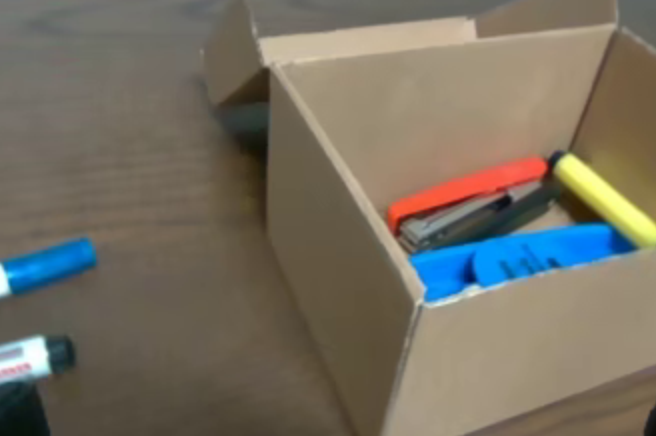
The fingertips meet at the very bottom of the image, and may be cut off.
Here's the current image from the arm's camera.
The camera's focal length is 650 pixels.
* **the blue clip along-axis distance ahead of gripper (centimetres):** 17.7
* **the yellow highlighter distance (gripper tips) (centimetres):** 28.8
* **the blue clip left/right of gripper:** right
